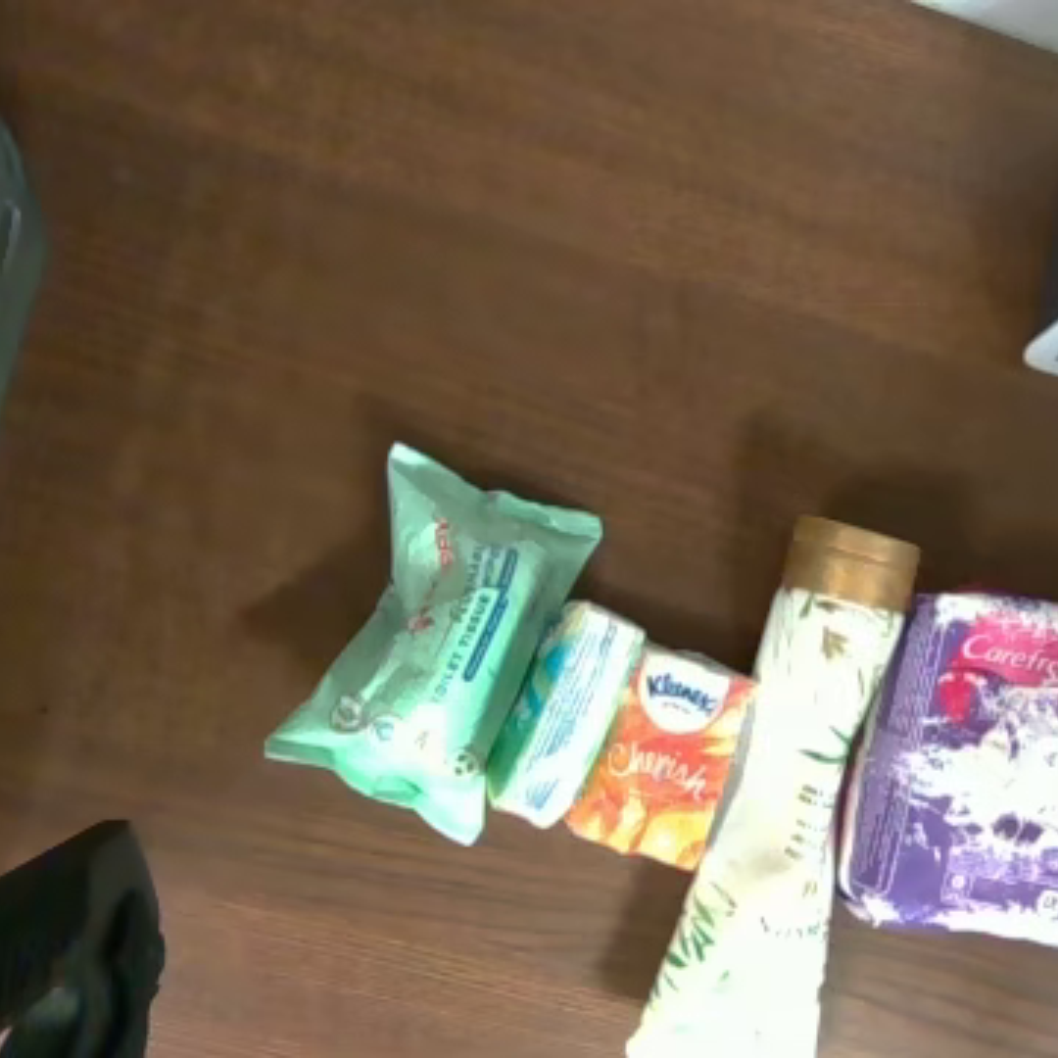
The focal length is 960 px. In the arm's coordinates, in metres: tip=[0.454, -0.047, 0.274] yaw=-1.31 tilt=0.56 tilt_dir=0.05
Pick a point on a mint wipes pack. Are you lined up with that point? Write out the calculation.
Mint wipes pack: pixel (398, 721)
Spot straight below the gripper: (539, 691)
Gap right in the picture ~ -0.047 m
Gap up in the picture ~ -0.009 m
Picture right, in the arm's axes = (cos(yaw), sin(yaw)) = (cos(-1.31), sin(-1.31)) = (0.258, -0.966)
Picture up, in the arm's axes = (-sin(yaw), cos(yaw)) = (0.966, 0.258)
Move = gap right * picture right + gap up * picture up = -0.047 * (0.258, -0.966) + (-0.009) * (0.966, 0.258) = (-0.021, 0.043) m
Target = tip + move = (0.454, -0.047) + (-0.021, 0.043) = (0.433, -0.004) m
Length of the move = sqrt((-0.021)**2 + 0.043**2) = 0.048 m
Lined up (within 0.02 m)? 0.048 >= 0.02, so no
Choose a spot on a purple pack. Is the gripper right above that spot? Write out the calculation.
Purple pack: pixel (1056, 709)
Spot straight below the gripper: (539, 691)
Gap right in the picture ~ 0.181 m
Gap up in the picture ~ -0.006 m
Picture right, in the arm's axes = (cos(yaw), sin(yaw)) = (cos(-1.31), sin(-1.31)) = (0.258, -0.966)
Picture up, in the arm's axes = (-sin(yaw), cos(yaw)) = (0.966, 0.258)
Move = gap right * picture right + gap up * picture up = 0.181 * (0.258, -0.966) + (-0.006) * (0.966, 0.258) = (0.041, -0.176) m
Target = tip + move = (0.454, -0.047) + (0.041, -0.176) = (0.495, -0.223) m
Length of the move = sqrt(0.041**2 + (-0.176)**2) = 0.181 m
Lined up (within 0.02 m)? 0.181 >= 0.02, so no
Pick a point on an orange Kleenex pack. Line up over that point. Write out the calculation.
Orange Kleenex pack: pixel (645, 809)
Spot straight below the gripper: (539, 691)
Gap right in the picture ~ 0.039 m
Gap up in the picture ~ -0.044 m
Picture right, in the arm's axes = (cos(yaw), sin(yaw)) = (cos(-1.31), sin(-1.31)) = (0.258, -0.966)
Picture up, in the arm's axes = (-sin(yaw), cos(yaw)) = (0.966, 0.258)
Move = gap right * picture right + gap up * picture up = 0.039 * (0.258, -0.966) + (-0.044) * (0.966, 0.258) = (-0.032, -0.049) m
Target = tip + move = (0.454, -0.047) + (-0.032, -0.049) = (0.422, -0.096) m
Length of the move = sqrt((-0.032)**2 + (-0.049)**2) = 0.059 m
Lined up to begin with (within 0.02 m)? 0.059 >= 0.02, so no
